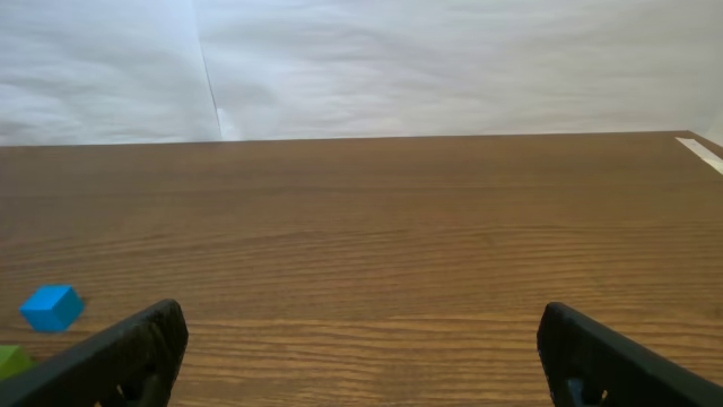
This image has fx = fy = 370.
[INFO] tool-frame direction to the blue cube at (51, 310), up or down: Down.
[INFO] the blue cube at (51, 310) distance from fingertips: 0.32 m.
